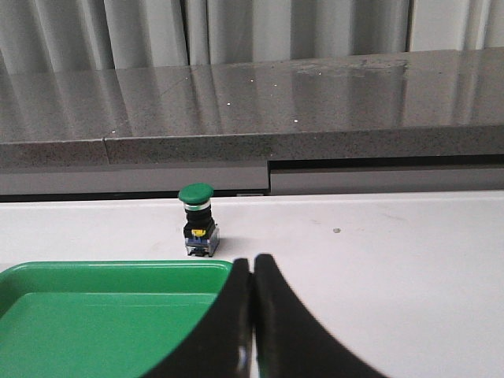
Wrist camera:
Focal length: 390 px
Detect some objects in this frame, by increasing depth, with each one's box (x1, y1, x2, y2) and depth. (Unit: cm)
1. green plastic tray: [0, 261, 232, 378]; 36.3 cm
2. black and green bottle: [178, 183, 219, 257]; 42.1 cm

